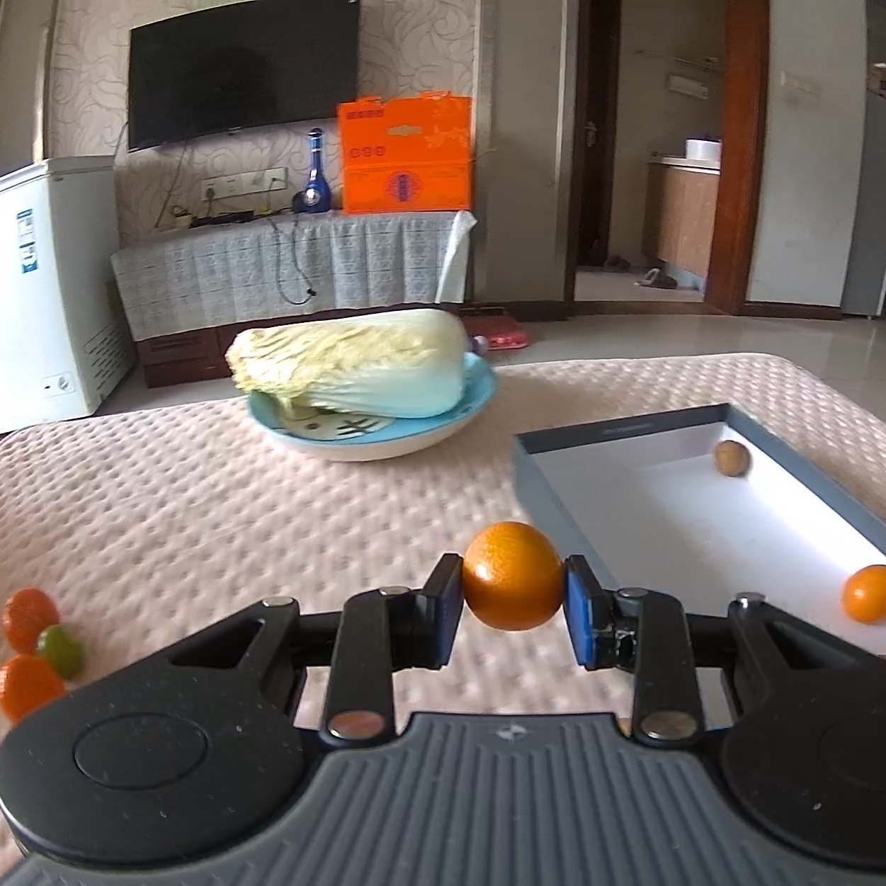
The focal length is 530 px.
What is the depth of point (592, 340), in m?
2.121
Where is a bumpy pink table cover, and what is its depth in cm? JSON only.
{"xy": [197, 508], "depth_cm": 31.7}
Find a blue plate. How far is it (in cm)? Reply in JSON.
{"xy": [477, 395], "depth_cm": 42.1}
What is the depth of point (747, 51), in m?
1.881
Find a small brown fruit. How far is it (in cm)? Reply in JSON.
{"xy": [731, 457], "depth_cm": 36.0}
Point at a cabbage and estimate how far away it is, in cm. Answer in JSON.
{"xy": [350, 370], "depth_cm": 38.1}
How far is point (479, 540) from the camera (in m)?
0.151
